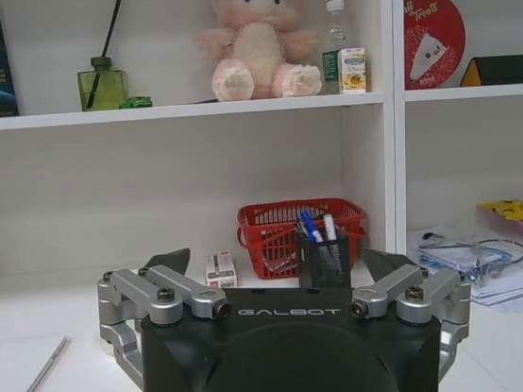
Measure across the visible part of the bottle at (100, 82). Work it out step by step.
Real size: about 9.5 cm
Endpoints: (79, 85), (125, 80)
Size in pixels = sqrt((125 - 79)^2 + (85 - 80)^2) = 46 px
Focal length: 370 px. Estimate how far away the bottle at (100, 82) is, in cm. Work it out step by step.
Depth = focal length * real size / size in pixels = 370 * 9.5 / 46 = 76.4 cm
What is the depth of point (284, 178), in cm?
87.0
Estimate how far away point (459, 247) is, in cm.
69.4
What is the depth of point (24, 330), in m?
0.609
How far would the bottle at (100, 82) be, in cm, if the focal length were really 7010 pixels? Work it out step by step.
Depth = focal length * real size / size in pixels = 7010 * 9.5 / 46 = 1447.7 cm
